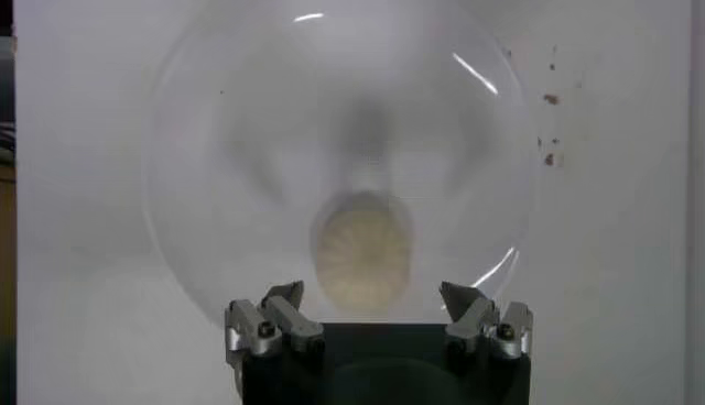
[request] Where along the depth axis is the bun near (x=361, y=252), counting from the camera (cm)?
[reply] 30.3
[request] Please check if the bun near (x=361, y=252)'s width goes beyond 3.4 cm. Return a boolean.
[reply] true
